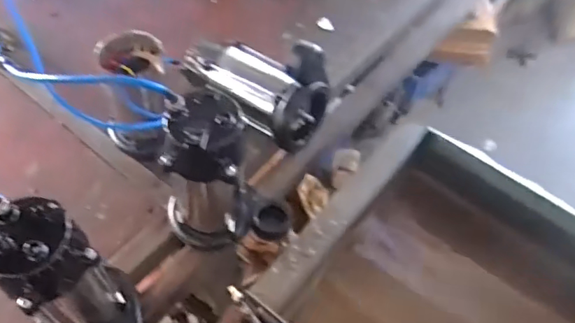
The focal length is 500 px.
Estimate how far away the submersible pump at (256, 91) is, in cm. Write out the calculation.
Endpoints: (181, 72), (326, 72)
Physical span: about 22.8 cm
Span in pixels = 326 - 181 = 145 px
Depth = focal length * physical span / span in pixels = 500 * 22.8 / 145 = 78.6 cm
